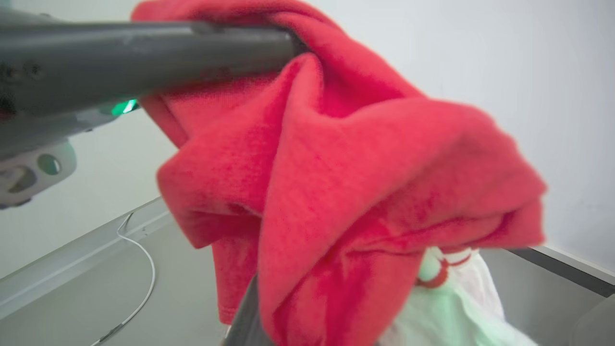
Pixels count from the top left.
### How far does the spot at pixel <550, 172> lie from the point of view of this shot in inches? Number only.
18.5

### Give the depth of the spot at pixel <150, 264> relative to the camera. Measure in inches. Number only.
23.4

### Estimate the camera's range to the spot at pixel <150, 175>. Measure in inches. Number only.
25.3

### Compute the norm of the vector from the spot at pixel <51, 313> to the spot at pixel <113, 275>. Measure in inches. Number only.
5.5

### Which is closer to where the photo was taken from, the spot at pixel <113, 275> or the spot at pixel <521, 319>?
spot at pixel <521, 319>

### What's the distance to the spot at pixel <51, 313> from the camera position in inches? Number only.
19.6

### What is the Euclidean distance between the spot at pixel <550, 172> and the spot at pixel <117, 238> in inches? Number only.
42.1

### Could you estimate how far the spot at pixel <117, 238> is from the camera in inches? Number only.
25.2

